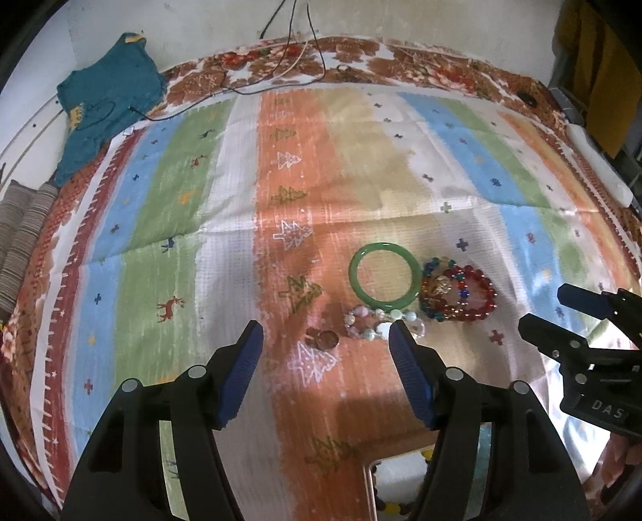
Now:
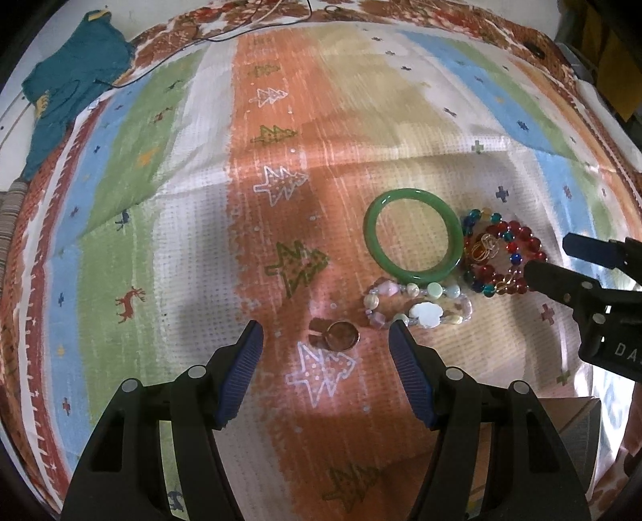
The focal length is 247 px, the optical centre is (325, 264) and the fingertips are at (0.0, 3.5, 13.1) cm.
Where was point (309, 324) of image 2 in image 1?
[306, 331]
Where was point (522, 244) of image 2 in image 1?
[475, 283]
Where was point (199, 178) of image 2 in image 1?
[233, 223]
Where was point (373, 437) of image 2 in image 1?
[347, 418]
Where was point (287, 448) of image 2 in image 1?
[283, 415]
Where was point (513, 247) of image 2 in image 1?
[462, 285]
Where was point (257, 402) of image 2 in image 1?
[265, 379]
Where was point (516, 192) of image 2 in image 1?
[476, 242]
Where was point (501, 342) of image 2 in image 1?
[452, 356]
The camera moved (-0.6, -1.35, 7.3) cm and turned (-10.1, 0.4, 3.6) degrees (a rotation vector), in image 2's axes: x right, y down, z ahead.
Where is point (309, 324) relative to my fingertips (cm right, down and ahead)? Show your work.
Same point in image 1: (306, 331)
Lens distortion: small
With the camera's turn undone = (306, 331) rotated by (10.1, -0.4, -3.6) degrees = (308, 287)
Disparity in y = 287 - 324 = -37 px
Pixels from centre = 287 - 264 = 23 px
Depth = (focal length · move down - pixels from centre · move ahead) / disparity = (247 · (-1.35) - 23 · 7.3) / (-37) = (-333.45 - 167.9) / (-37) = -501.35 / (-37) = 13.6 cm
Right of the camera = (x - centre x) · depth / focal length = (309 - 325) · 13.6 / 247 = -0.9 cm
Down from the camera = (y - centre y) · depth / focal length = (324 - 264) · 13.6 / 247 = 3.3 cm
From the fingertips = (right, down, depth) - fingertips = (-0.9, 3.3, 13.6) - (0.0, 3.5, 13.1) = (-0.9, -0.2, 0.5) cm
Is that point where the fingertips would close? yes
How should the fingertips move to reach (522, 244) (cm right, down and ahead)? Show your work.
Same point in image 1: (475, 283)
Lens distortion: too large to triangulate
Estimated depth ≈ 16.1 cm
Right of the camera ≈ 16.8 cm
Down from the camera ≈ -1.7 cm
From the fingertips = (right, down, depth) - fingertips = (16.8, -1.7, 16.1) - (0.0, 3.5, 13.1) = (16.8, -5.2, 3.0) cm
Is that point where the fingertips would close? no
